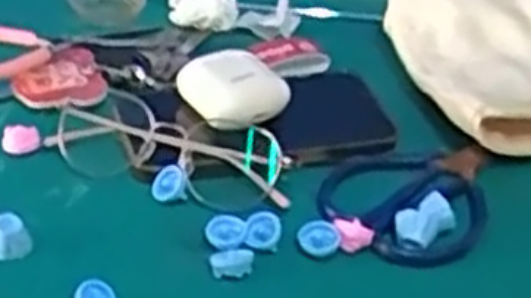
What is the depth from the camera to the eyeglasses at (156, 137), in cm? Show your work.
Opposite edges: (63, 106), (291, 202)
Actual span across the view ≈ 12.9 cm
Span in pixels = √((291 - 63)² + (202 - 106)²) = 247 px
Focal length ≈ 1050 px
Distance = focal length × actual span / span in pixels = 1050 × 12.9 / 247 = 54.8 cm
